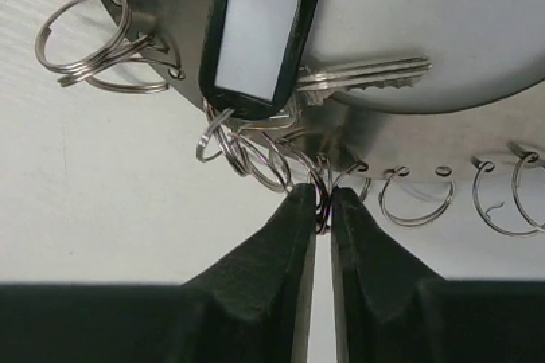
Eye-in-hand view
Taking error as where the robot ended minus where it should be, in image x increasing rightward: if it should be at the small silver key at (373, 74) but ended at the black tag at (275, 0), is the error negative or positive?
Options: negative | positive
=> negative
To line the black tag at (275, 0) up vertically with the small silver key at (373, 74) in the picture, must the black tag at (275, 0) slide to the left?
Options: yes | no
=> no
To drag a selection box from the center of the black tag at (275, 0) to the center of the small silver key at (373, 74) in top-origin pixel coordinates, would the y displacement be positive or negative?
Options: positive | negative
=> positive
